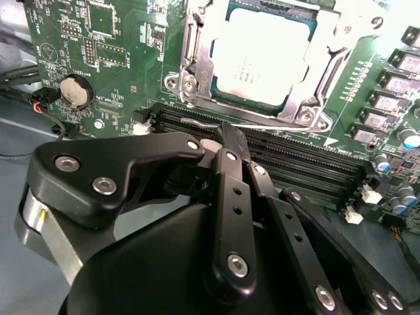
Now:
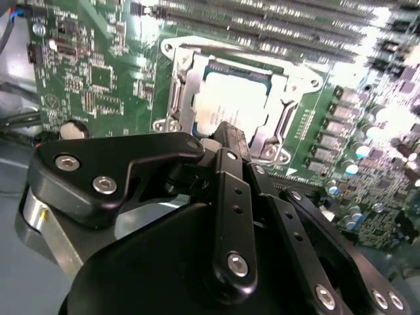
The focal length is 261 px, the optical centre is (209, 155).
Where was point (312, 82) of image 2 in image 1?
[373, 20]
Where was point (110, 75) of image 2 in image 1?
[112, 17]
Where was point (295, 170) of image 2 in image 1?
[336, 141]
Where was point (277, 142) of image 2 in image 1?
[317, 104]
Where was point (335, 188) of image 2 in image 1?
[386, 164]
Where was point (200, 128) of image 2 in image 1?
[220, 85]
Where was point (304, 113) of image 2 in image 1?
[356, 65]
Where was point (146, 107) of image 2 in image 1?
[156, 58]
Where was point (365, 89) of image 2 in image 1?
out of view
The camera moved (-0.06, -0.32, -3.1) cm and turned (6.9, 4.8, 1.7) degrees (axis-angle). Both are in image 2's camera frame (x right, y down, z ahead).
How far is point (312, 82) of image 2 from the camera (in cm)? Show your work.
In image 1: (373, 20)
Lens distortion: small
Corrected for the turn = (373, 20) rotated by (-6.9, -4.8, -1.7) degrees = (333, 59)
Parallax in y = 59 - 82 = -23 px
Pixels from centre = 59 - 155 = -96 px
Depth = (focal length * move down - pixels from centre * move ahead) / parallax = (261 * (-0.32) - (-96) * (-3.1)) / (-23) = (-83.52 - 297.6) / (-23) = -381.12 / (-23) = 16.6 cm
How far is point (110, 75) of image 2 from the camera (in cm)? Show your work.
In image 1: (112, 17)
Lens distortion: small
Corrected for the turn = (112, 17) rotated by (-6.9, -4.8, -1.7) degrees = (89, 54)
Parallax in x = 89 - 110 = -21 px
Pixels from centre = 89 - 209 = -120 px
Depth = (focal length * move right - pixels from centre * move ahead) / parallax = (261 * (-0.06) - (-120) * (-3.1)) / (-21) = (-15.66 - 372) / (-21) = -387.66 / (-21) = 18.5 cm
